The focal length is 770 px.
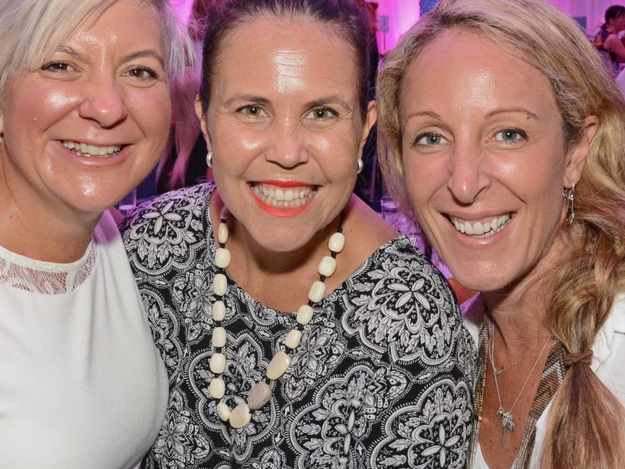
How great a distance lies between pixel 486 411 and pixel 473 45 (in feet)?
3.02

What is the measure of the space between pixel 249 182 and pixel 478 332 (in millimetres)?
798

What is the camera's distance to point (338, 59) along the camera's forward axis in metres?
1.74

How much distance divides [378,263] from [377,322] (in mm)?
154

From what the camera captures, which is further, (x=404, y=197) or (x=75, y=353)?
(x=404, y=197)

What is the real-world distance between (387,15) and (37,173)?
13.4 m

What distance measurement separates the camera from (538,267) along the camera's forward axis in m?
1.92

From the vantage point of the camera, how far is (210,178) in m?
4.52

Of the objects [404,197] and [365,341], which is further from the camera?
[404,197]

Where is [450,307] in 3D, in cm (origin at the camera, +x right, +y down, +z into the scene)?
(31, 16, 174)

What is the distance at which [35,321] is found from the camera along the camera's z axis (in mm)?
1629

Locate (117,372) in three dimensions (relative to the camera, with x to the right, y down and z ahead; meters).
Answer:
(-0.45, 0.32, 1.76)

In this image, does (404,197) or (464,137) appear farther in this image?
(404,197)

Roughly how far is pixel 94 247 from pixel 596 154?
1.24 m

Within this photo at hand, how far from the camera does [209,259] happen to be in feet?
6.53

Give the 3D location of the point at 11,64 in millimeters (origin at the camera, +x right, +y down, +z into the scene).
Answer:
(-623, -351, 1580)

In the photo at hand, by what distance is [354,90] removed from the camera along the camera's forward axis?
5.81 ft

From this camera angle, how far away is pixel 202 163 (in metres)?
4.41

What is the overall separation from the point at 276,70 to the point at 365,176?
183 cm

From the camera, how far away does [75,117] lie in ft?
5.24

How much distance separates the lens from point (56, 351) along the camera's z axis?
5.40ft
